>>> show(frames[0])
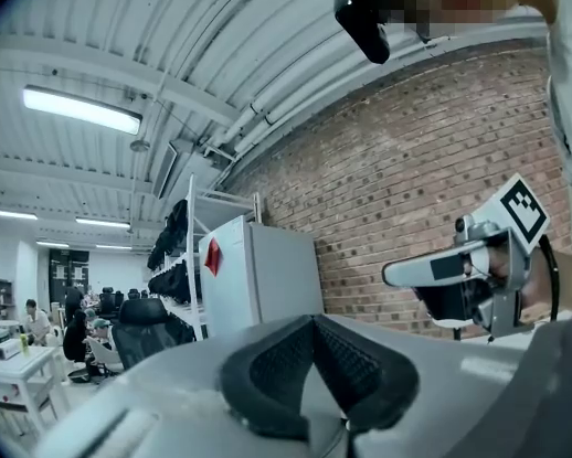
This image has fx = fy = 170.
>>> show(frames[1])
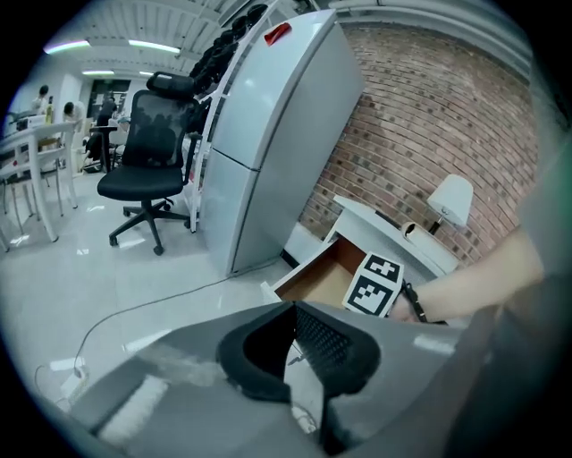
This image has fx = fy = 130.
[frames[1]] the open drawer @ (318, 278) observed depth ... 43.6 centimetres
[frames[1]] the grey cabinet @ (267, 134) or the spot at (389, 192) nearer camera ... the grey cabinet @ (267, 134)
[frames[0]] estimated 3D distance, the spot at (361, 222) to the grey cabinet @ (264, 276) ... 65.2 centimetres
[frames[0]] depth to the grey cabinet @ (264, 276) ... 71.6 centimetres
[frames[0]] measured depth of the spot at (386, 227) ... 84.2 centimetres
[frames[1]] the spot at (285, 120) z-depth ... 44.8 centimetres
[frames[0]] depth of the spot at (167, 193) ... 260.2 centimetres
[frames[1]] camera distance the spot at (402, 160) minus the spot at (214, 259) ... -26.3 centimetres
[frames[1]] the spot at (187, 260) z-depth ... 78.3 centimetres
